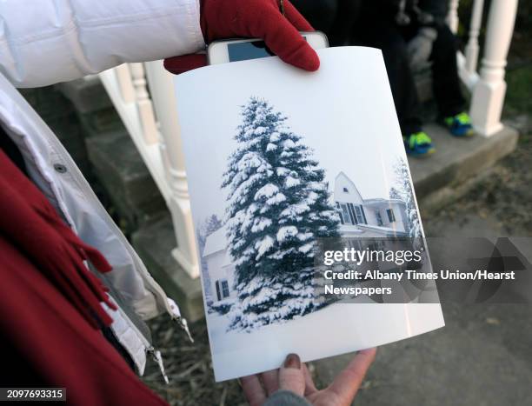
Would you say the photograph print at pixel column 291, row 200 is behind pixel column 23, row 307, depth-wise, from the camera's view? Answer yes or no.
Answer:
yes
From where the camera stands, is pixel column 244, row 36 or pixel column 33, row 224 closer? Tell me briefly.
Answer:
Pixel column 33, row 224 is nearer.
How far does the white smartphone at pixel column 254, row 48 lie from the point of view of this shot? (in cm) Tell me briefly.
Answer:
I'd estimate 71.0 centimeters.
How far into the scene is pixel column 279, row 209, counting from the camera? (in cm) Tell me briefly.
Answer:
About 67.3 centimeters.
